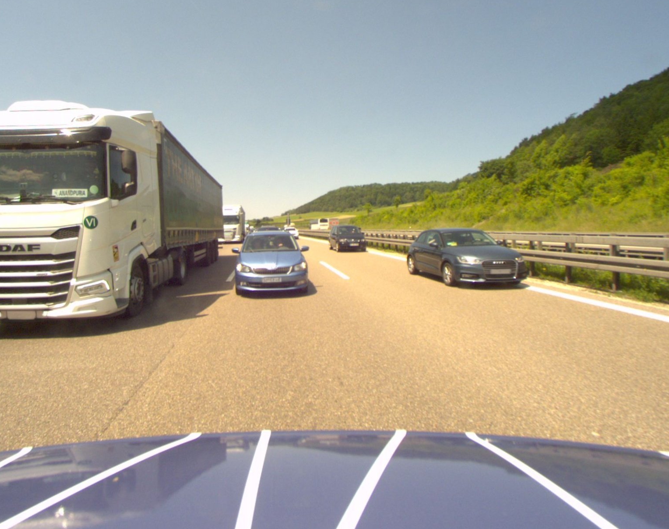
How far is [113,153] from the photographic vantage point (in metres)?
5.74

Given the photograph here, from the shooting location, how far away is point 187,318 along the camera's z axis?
7.23 metres

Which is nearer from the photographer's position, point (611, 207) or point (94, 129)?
point (94, 129)

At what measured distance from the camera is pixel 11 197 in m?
6.07

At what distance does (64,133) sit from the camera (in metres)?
5.01

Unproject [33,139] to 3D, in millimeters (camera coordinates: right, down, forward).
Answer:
(-4434, -1820, 5036)

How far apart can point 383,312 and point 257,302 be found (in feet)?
8.98

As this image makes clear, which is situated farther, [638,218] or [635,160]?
[635,160]

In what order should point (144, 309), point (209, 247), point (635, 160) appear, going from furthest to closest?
1. point (635, 160)
2. point (209, 247)
3. point (144, 309)

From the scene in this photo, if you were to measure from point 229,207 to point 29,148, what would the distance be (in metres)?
37.2

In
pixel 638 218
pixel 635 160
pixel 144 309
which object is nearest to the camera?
pixel 144 309

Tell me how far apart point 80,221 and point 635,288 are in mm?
10653

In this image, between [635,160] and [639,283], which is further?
[635,160]

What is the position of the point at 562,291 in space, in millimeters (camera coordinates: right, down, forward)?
(5069, 579, 10400)

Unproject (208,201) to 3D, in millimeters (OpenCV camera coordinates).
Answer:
(-5402, -2630, 15870)

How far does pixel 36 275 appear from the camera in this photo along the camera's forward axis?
5167 mm

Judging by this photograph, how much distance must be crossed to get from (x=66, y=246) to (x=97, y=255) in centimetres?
43

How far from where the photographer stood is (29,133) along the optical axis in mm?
4918

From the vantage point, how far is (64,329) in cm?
516

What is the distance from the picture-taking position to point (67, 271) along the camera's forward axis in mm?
5071

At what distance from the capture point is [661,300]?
904cm

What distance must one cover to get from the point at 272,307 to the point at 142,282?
2.63 meters

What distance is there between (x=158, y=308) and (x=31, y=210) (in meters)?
3.59
